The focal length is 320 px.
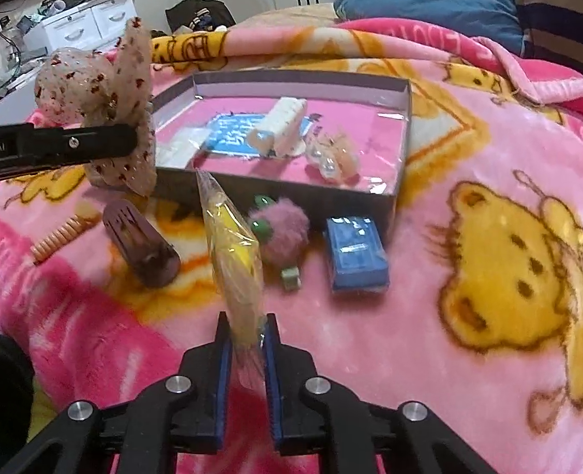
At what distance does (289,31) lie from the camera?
0.463 m

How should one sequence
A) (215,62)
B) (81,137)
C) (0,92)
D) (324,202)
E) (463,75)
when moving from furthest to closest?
(0,92) > (215,62) > (463,75) > (324,202) > (81,137)

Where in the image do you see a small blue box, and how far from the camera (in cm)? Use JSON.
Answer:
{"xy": [355, 254], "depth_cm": 16.8}

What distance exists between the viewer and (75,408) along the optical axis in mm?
55

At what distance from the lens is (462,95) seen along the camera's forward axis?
1.152ft

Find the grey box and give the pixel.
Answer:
(402, 153)

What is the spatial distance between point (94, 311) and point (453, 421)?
22.8 centimetres

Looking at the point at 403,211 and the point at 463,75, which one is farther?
the point at 463,75

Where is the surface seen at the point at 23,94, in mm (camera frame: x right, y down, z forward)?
(-1023, -584, 815)

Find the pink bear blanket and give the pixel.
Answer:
(508,370)

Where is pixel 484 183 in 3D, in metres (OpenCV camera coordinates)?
(0.168, -0.046, 0.235)

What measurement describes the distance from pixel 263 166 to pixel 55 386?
0.241 m

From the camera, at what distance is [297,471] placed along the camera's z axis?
114mm

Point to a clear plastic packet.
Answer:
(231, 241)

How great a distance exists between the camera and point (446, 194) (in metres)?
0.232

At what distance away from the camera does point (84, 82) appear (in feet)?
0.422

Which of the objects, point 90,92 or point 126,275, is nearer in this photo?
point 90,92

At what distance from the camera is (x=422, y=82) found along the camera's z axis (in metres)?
0.390

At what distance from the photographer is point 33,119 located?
15.48 inches

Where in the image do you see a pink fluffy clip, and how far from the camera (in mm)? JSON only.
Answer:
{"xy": [283, 236], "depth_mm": 181}

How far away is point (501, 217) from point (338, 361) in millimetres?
168

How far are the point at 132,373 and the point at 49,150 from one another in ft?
0.431

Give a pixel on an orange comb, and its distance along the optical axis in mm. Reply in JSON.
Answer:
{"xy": [63, 236], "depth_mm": 230}
